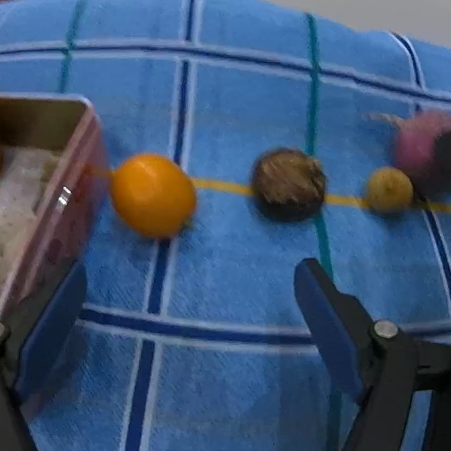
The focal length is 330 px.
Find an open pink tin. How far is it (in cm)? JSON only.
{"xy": [70, 208], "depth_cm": 12.7}
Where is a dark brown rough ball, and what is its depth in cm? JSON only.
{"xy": [288, 184], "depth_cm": 15.1}
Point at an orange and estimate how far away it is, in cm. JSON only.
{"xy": [152, 194], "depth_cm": 13.7}
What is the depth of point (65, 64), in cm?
19.4
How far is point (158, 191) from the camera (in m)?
0.14
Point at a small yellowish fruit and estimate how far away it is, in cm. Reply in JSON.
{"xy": [390, 189], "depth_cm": 15.0}
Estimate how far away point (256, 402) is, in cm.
10.4
